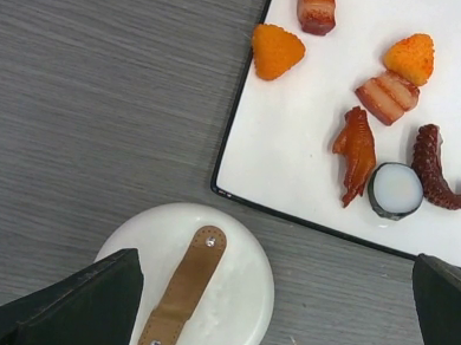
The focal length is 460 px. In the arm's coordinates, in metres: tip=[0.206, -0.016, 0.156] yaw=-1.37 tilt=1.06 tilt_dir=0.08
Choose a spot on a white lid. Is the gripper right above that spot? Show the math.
White lid: at (187, 293)
Where the gripper would land: (233, 272)
Gap right in the image: about -0.026 m
Gap up in the image: about -0.012 m
Image right, in the arm's axes = (cos(yaw), sin(yaw)) = (cos(-1.37), sin(-1.37)) = (0.199, -0.980)
Image up, in the arm's axes = (-sin(yaw), cos(yaw)) = (0.980, 0.199)
Move = gap right * image right + gap up * image up = -0.026 * (0.199, -0.980) + (-0.012) * (0.980, 0.199) = (-0.017, 0.023) m
New position = tip + move = (0.206, -0.016) + (-0.017, 0.023) = (0.189, 0.007) m
Distance to move = sqrt((-0.017)^2 + 0.023^2) = 0.029 m
Lined up (within 0.02 m)? 0.029 >= 0.02, so no
